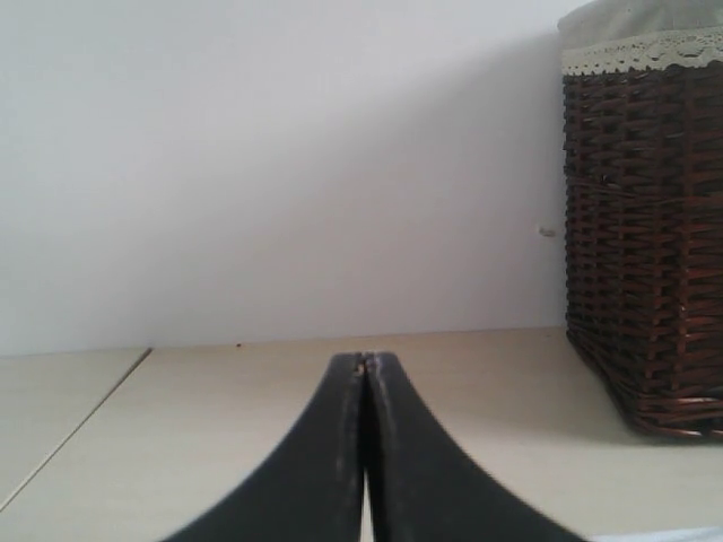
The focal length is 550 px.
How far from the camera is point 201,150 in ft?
2.061

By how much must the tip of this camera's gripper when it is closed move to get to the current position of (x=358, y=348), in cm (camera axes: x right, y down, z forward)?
(-0.2, 8.9, 53.8)

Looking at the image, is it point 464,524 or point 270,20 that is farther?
point 270,20

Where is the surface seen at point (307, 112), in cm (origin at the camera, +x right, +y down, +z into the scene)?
(-5.6, -14.7, 61.1)

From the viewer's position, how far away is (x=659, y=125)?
0.399m

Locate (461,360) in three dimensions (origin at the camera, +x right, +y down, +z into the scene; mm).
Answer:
(112, 126, 609)

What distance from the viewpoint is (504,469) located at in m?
0.439

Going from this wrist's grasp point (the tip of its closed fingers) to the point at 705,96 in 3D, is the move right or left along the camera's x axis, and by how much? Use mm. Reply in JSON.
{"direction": "right", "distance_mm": 228}

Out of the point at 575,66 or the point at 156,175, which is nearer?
the point at 575,66

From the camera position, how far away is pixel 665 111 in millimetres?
392

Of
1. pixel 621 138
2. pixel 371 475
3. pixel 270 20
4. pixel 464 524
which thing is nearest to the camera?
pixel 464 524

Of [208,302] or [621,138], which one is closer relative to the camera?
[621,138]

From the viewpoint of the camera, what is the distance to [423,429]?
8.5 centimetres

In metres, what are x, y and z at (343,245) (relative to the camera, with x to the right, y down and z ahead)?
(-0.018, 0.000, 0.654)

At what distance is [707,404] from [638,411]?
5.0 centimetres

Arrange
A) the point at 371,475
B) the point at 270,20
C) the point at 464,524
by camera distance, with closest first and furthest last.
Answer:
the point at 464,524
the point at 371,475
the point at 270,20

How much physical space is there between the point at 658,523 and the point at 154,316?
561 mm

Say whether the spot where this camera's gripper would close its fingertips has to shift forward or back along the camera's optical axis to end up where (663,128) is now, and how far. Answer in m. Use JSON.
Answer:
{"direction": "forward", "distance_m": 0.278}

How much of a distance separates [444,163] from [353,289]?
0.606 ft

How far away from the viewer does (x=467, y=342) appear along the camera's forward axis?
0.649 meters

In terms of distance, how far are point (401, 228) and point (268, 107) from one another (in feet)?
0.662

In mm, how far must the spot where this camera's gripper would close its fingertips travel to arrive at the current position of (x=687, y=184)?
365

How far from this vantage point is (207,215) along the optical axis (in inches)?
25.58

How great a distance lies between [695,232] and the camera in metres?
0.402

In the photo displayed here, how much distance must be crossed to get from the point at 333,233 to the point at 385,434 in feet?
1.866

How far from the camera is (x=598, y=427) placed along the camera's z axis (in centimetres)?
47.9

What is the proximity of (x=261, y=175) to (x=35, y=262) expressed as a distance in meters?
0.298
